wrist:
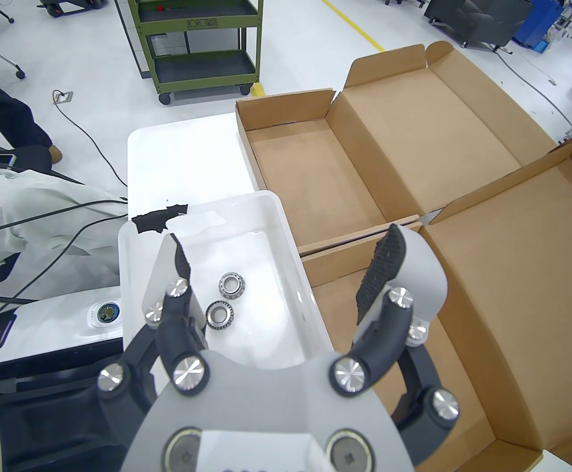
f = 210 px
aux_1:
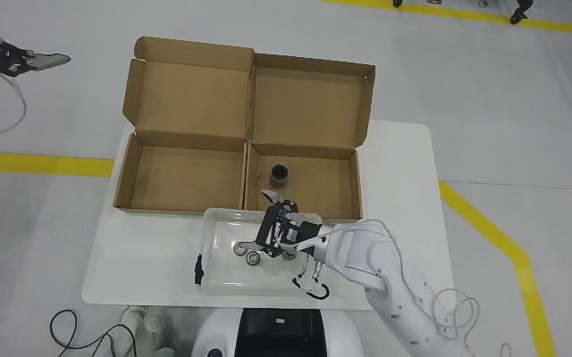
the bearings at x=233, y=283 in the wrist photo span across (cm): 4
